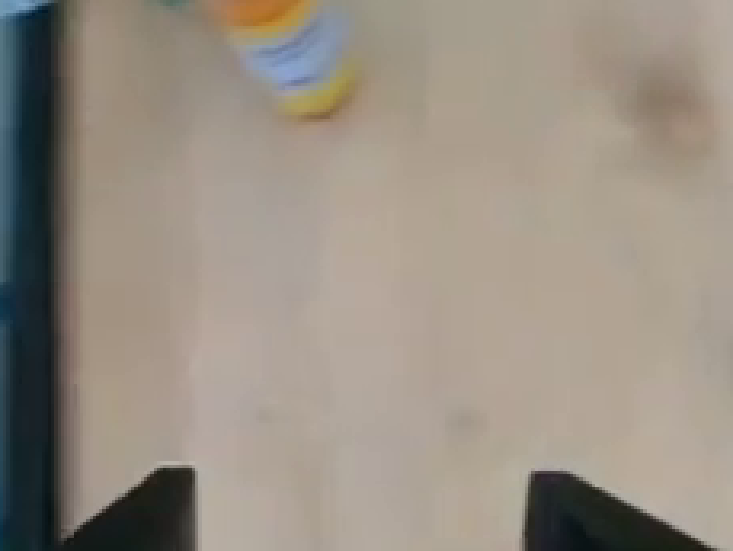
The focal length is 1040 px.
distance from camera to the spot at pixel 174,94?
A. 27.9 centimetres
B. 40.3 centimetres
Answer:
B
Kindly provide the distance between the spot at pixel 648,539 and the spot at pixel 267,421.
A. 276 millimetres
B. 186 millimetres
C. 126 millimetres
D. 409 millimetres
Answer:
A
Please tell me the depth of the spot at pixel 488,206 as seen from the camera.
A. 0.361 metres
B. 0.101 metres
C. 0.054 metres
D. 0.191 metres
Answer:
A
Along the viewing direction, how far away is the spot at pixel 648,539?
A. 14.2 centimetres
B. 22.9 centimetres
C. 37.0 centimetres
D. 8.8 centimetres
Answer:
D
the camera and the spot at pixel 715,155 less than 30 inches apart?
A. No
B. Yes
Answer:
B
